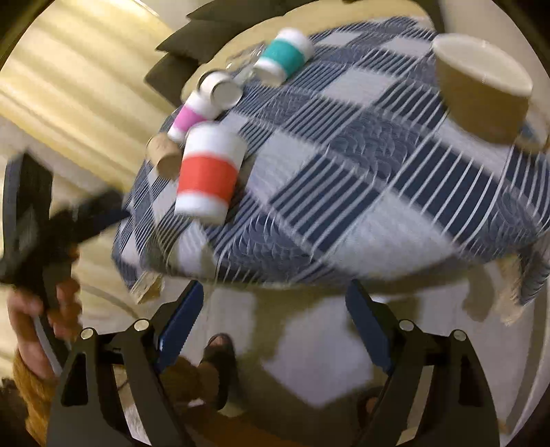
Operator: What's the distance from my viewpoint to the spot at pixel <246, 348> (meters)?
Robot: 0.594 metres.
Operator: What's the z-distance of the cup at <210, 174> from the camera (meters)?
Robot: 0.189 metres.
